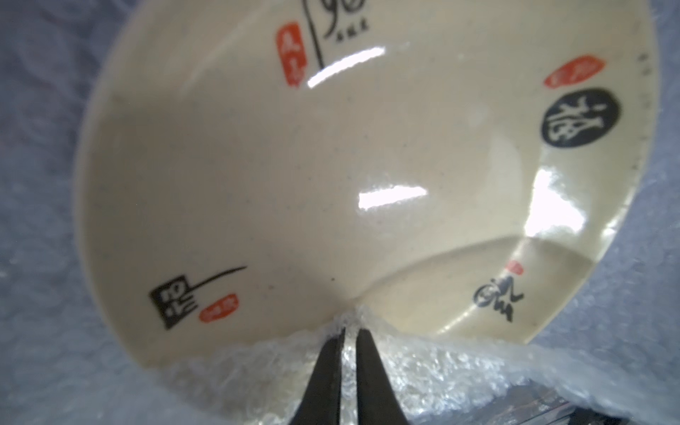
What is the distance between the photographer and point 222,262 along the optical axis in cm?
7.9

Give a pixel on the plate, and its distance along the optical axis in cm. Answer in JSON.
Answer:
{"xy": [330, 165], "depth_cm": 7.3}

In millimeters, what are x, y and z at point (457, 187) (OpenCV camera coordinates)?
(43, -7, 87)

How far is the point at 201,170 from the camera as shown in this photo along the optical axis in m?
0.064

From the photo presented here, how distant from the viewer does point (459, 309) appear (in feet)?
0.392

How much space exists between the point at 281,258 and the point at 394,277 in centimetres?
4.8

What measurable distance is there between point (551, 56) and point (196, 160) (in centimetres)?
10.3

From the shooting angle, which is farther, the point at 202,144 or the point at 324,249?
the point at 324,249

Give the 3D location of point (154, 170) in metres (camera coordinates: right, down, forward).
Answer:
(-0.047, -0.009, 0.060)

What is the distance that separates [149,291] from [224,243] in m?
0.025

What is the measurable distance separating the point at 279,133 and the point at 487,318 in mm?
132

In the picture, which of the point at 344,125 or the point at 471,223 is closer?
the point at 344,125

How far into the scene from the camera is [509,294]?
0.390ft

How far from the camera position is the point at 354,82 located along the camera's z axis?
6.3 cm

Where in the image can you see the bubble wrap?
(441,368)

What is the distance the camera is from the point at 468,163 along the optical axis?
8.3cm

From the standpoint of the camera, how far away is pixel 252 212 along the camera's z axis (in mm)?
75

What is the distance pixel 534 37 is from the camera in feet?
0.214
